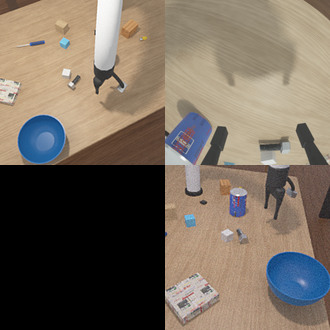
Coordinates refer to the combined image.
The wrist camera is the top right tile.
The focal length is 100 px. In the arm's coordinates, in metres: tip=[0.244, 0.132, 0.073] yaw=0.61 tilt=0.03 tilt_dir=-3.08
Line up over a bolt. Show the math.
Bolt: at (280, 146)
Spot straight below the gripper: (261, 96)
Error right in the image ≈ 0.039 m
Error up in the image ≈ -0.122 m
Image right, in the arm's axes = (cos(yaw), sin(yaw)) = (cos(0.61), sin(0.61)) = (0.820, 0.573)
Image up, in the arm's axes = (-sin(yaw), cos(yaw)) = (-0.573, 0.820)
Move = error right × image right + error up × image up = 0.039 × (0.820, 0.573) + (-0.122) × (-0.573, 0.820) = (0.102, -0.078) m
New position = tip + move = (0.244, 0.132) + (0.102, -0.078) = (0.346, 0.054) m
Length of the move = √(0.102² + (-0.078)²) = 0.128 m
Already lined up (within 0.02 m)? 0.128 ≥ 0.02, so no
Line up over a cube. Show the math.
Cube: at (268, 157)
Spot straight below the gripper: (261, 96)
Error right in the image ≈ 0.012 m
Error up in the image ≈ -0.168 m
Image right, in the arm's axes = (cos(yaw), sin(yaw)) = (cos(0.61), sin(0.61)) = (0.820, 0.573)
Image up, in the arm's axes = (-sin(yaw), cos(yaw)) = (-0.573, 0.820)
Move = error right × image right + error up × image up = 0.012 × (0.820, 0.573) + (-0.168) × (-0.573, 0.820) = (0.106, -0.131) m
New position = tip + move = (0.244, 0.132) + (0.106, -0.131) = (0.350, 0.001) m
Length of the move = √(0.106² + (-0.131)²) = 0.169 m
Already lined up (within 0.02 m)? 0.169 ≥ 0.02, so no
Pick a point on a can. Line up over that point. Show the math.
Can: at (188, 139)
Spot straight below the gripper: (261, 96)
Error right in the image ≈ -0.128 m
Error up in the image ≈ -0.052 m
Image right, in the arm's axes = (cos(yaw), sin(yaw)) = (cos(0.61), sin(0.61)) = (0.820, 0.573)
Image up, in the arm's axes = (-sin(yaw), cos(yaw)) = (-0.573, 0.820)
Move = error right × image right + error up × image up = -0.128 × (0.820, 0.573) + (-0.052) × (-0.573, 0.820) = (-0.075, -0.116) m
New position = tip + move = (0.244, 0.132) + (-0.075, -0.116) = (0.169, 0.016) m
Length of the move = √((-0.075)² + (-0.116)²) = 0.138 m
Already lined up (within 0.02 m)? 0.138 ≥ 0.02, so no
